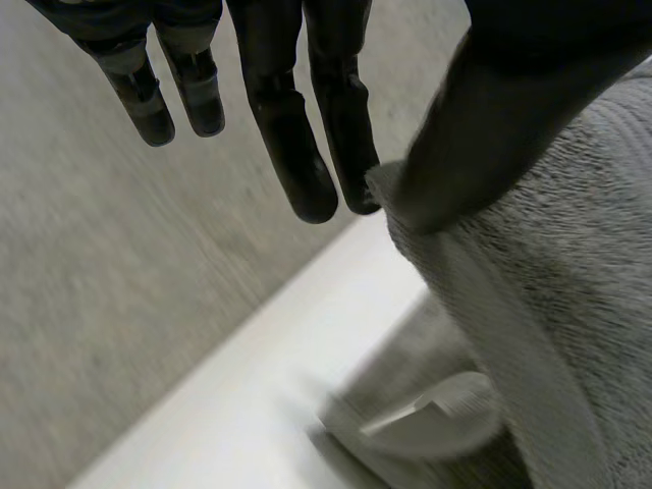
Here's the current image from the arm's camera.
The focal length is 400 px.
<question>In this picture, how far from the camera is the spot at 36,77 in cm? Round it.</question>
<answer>51 centimeters</answer>
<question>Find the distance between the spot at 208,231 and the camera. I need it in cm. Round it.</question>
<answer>59 centimeters</answer>
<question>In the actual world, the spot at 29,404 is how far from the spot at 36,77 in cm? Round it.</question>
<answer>41 centimeters</answer>
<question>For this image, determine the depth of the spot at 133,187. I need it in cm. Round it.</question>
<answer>55 centimeters</answer>
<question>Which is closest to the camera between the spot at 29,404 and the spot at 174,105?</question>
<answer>the spot at 29,404</answer>
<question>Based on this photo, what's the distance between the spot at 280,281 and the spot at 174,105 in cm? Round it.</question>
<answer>31 centimeters</answer>
